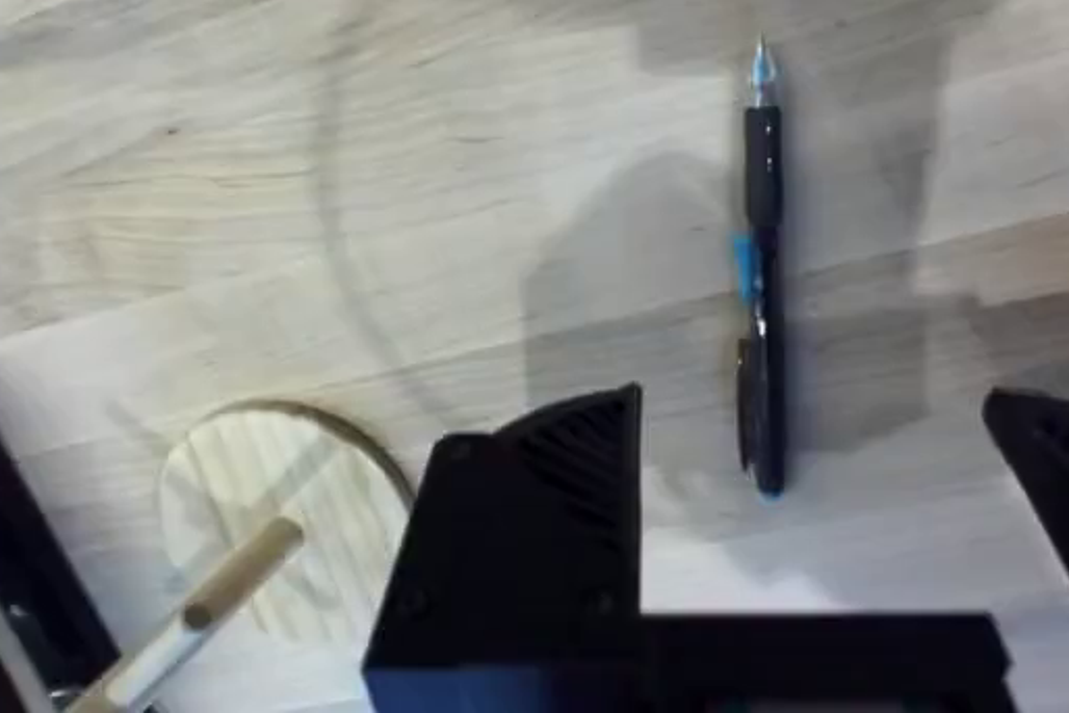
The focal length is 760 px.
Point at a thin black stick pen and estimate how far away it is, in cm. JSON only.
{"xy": [764, 431], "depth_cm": 25.1}
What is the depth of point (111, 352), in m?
0.273
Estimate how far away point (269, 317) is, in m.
0.263
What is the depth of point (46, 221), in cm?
25.8
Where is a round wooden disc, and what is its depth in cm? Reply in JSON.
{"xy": [269, 462], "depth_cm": 27.5}
